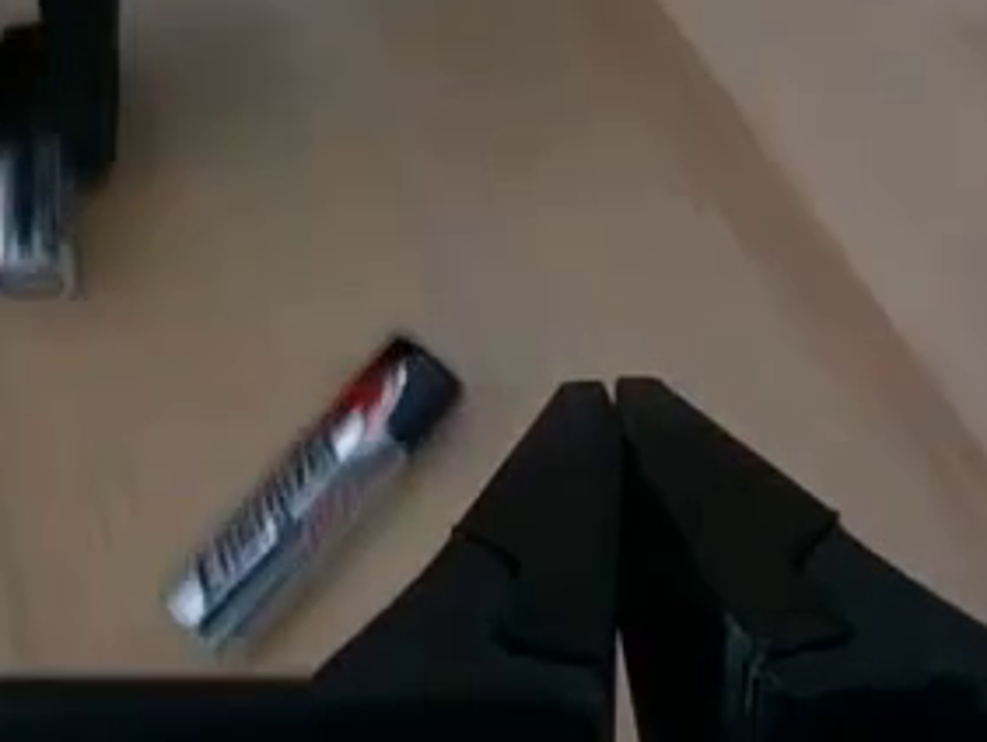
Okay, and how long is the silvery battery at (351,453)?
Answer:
0.049 meters
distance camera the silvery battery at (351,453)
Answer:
0.158 meters
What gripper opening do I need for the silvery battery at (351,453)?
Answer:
0.013 meters
